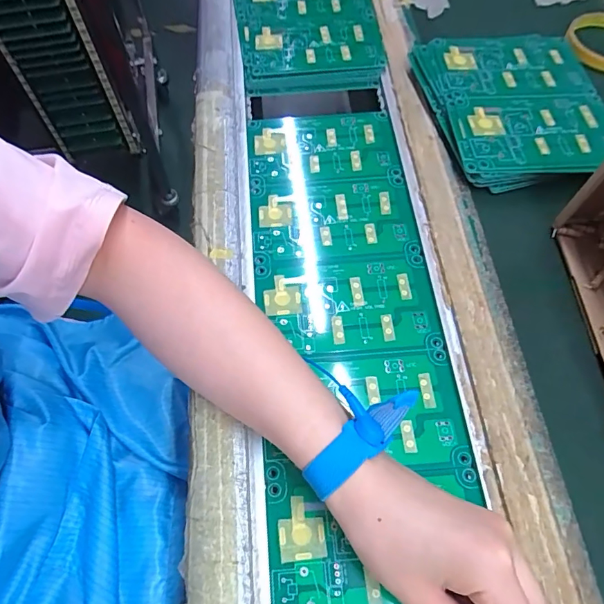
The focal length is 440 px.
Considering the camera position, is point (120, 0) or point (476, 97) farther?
point (120, 0)

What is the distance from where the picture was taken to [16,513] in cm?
33.4

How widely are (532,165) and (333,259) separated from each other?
0.18 metres

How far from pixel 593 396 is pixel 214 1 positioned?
1.838 ft

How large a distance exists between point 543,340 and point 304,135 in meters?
0.28

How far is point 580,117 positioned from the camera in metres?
0.41

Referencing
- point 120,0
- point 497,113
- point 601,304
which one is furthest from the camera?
point 120,0

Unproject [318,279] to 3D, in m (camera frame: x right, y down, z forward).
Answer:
(0.013, -0.017, 0.359)

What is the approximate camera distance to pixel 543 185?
387mm

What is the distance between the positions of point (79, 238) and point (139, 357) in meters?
0.23

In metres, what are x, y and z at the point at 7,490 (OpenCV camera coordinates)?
(-0.237, 0.153, 0.336)

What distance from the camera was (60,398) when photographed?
395 mm

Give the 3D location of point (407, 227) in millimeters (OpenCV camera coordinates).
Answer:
(87, -60, 380)

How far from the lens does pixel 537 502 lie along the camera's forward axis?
267 mm

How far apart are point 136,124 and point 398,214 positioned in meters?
0.91

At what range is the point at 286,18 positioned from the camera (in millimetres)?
526

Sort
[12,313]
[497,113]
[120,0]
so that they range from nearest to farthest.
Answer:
[497,113] → [12,313] → [120,0]

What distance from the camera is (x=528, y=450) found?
28.2 centimetres

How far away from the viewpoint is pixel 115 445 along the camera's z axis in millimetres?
424

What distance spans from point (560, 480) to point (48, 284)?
33.4cm

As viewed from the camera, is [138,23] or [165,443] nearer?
[165,443]

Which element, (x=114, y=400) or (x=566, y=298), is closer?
(x=566, y=298)

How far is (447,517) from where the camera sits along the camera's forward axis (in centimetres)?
21.4
